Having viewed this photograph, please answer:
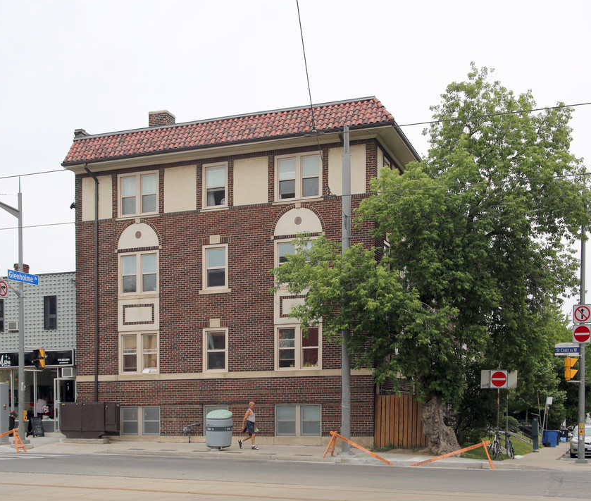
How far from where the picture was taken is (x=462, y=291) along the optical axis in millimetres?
21530

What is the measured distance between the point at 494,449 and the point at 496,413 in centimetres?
342

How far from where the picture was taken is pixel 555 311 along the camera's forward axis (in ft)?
79.1

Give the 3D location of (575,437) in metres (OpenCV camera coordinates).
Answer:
(10.41, 6.93, 27.80)

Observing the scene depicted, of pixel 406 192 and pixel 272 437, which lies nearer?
pixel 406 192

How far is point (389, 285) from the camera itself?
66.3ft

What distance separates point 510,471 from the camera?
61.7 feet

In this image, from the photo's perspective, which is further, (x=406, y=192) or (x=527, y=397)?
(x=527, y=397)

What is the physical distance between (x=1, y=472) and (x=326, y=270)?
32.4ft

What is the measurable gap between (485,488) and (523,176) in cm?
1038

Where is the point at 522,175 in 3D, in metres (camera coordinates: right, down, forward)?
(6.64, -2.21, 21.93)

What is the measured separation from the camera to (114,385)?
28.1m

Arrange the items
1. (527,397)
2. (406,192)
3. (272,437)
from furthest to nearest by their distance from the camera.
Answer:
(527,397)
(272,437)
(406,192)

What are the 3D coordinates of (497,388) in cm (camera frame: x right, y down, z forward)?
(613, 418, 2270)

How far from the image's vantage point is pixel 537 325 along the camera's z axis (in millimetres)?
23247

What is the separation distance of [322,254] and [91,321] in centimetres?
1107

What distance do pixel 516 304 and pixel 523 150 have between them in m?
4.59

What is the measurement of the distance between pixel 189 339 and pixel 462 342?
1010 cm

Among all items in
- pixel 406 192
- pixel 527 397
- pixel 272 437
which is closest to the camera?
pixel 406 192

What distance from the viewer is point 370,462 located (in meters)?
20.4

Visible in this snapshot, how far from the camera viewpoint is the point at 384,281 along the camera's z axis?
790 inches

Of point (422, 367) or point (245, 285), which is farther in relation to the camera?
point (245, 285)

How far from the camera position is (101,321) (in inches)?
1120
